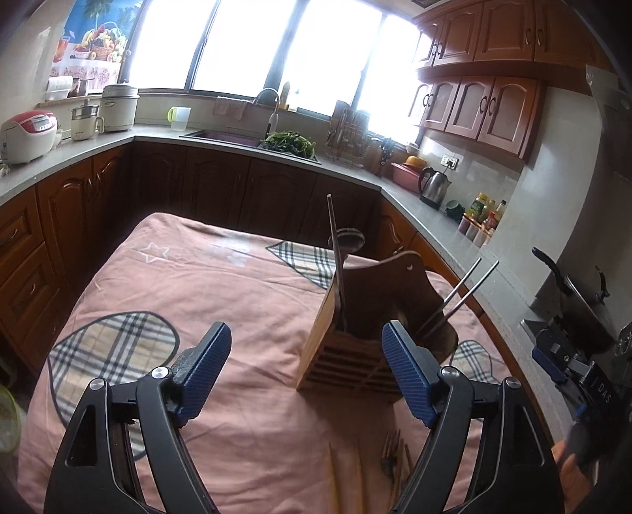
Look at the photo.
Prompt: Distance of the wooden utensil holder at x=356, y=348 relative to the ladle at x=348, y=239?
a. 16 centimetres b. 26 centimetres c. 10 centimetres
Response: c

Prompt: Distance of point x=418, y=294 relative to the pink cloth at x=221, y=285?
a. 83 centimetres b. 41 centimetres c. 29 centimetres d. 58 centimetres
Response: c

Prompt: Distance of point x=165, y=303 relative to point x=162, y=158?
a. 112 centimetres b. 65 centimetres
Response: a

